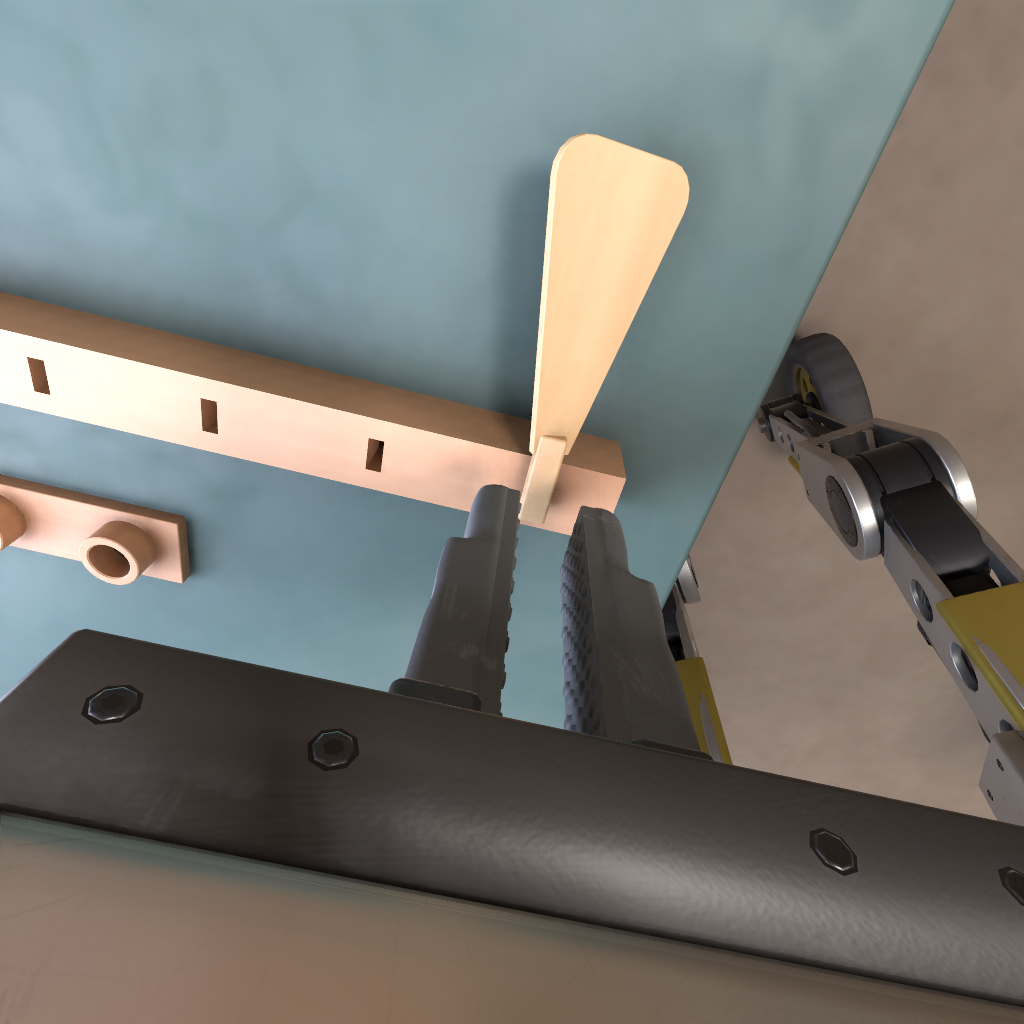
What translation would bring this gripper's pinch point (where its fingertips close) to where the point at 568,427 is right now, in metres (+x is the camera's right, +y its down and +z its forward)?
(0.008, -0.028, 0.013)

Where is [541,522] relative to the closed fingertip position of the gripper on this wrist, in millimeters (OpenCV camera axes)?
(1, -2, 22)

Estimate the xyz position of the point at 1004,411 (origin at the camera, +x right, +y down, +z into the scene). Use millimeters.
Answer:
(815, -166, 985)

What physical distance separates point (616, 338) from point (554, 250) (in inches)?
1.21

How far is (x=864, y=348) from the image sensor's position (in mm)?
950

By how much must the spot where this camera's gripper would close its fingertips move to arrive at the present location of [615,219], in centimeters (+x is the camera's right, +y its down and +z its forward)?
(1.7, -7.3, -1.3)

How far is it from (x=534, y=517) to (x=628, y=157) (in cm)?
9.3

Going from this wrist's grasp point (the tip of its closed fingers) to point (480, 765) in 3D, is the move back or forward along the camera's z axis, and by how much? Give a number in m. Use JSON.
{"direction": "back", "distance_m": 0.094}

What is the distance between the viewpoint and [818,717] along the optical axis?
4.574 feet

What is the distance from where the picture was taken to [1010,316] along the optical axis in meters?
0.909

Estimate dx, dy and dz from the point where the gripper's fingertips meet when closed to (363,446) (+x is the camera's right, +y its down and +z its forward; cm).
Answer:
(-5.2, -2.4, 2.6)

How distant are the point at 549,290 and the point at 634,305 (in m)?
0.026

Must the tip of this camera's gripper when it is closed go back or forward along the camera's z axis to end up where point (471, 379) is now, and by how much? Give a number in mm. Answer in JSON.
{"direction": "forward", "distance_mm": 40}

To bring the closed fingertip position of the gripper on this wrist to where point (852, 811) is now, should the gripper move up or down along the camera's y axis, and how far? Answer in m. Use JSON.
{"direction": "down", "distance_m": 0.028}

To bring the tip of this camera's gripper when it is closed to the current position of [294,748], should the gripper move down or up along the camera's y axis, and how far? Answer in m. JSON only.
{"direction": "down", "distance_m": 0.017}

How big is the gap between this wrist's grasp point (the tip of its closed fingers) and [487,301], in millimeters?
75

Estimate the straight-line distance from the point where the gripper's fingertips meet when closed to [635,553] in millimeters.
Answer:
81

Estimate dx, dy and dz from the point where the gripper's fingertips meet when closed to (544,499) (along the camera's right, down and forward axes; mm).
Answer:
(2, -8, 19)

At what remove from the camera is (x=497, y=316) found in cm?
18.1

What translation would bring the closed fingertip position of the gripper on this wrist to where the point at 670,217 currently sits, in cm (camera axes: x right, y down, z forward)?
(3.1, -7.7, -0.6)
